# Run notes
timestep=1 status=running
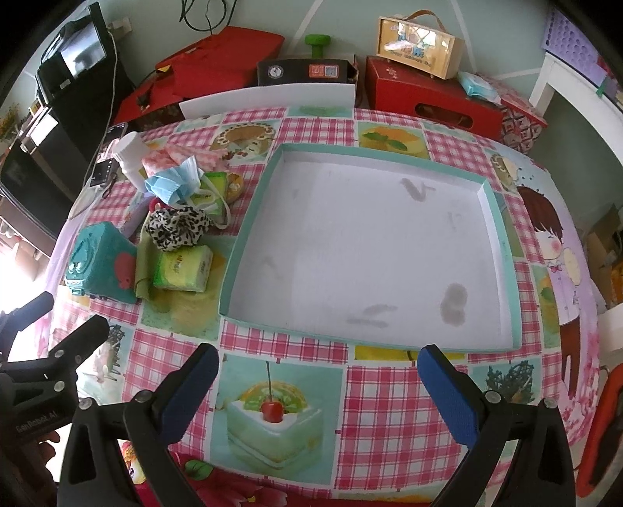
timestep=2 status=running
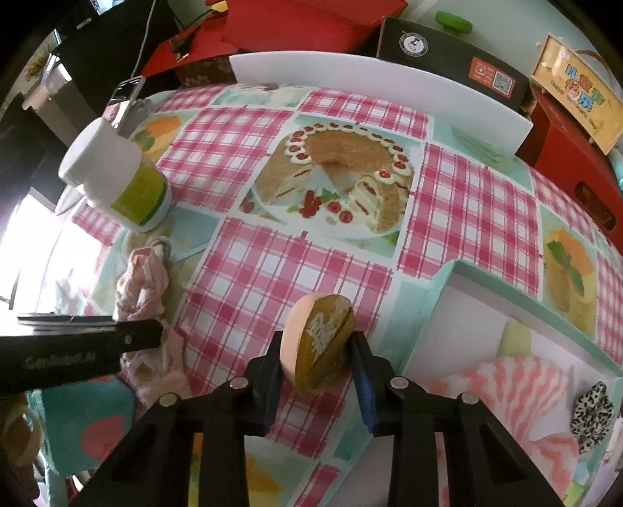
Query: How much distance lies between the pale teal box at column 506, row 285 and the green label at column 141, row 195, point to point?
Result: 9.7 in
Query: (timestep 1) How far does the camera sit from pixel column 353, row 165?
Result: 11.5 in
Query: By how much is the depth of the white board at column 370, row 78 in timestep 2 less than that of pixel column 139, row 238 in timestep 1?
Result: 2.8 in
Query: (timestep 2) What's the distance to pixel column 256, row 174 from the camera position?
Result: 6.7 in
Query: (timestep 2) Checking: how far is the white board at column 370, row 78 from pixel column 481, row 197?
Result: 7.2 in
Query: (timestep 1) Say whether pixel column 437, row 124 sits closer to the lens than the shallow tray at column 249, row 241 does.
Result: no
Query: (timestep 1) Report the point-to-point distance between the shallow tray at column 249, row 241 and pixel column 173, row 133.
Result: 14.5 in
